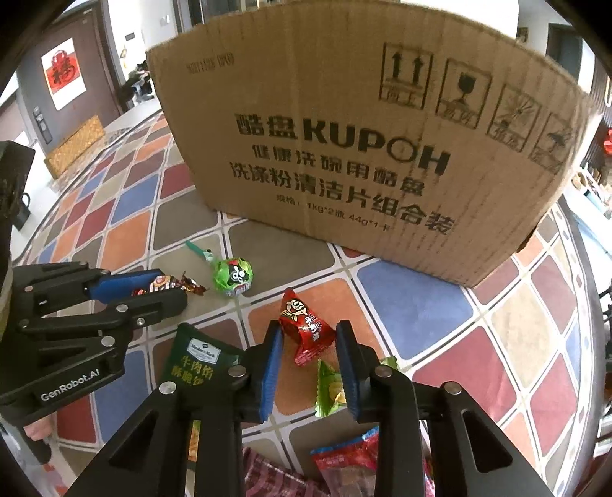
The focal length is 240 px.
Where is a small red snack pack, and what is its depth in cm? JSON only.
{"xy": [300, 323], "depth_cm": 10.8}
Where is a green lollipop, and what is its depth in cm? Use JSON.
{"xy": [232, 275], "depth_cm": 13.0}
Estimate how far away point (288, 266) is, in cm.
15.8
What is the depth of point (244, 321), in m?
0.137
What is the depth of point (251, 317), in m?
0.138
